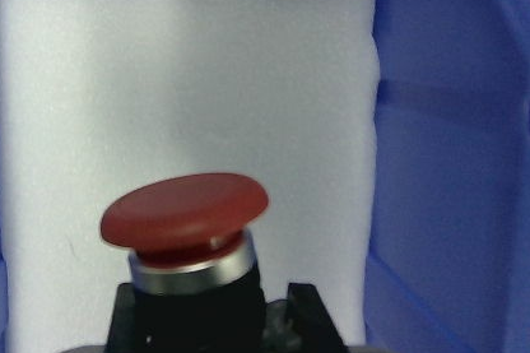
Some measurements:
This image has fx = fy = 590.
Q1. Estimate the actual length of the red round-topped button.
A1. 4.4 cm

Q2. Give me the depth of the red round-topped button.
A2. 14.6 cm

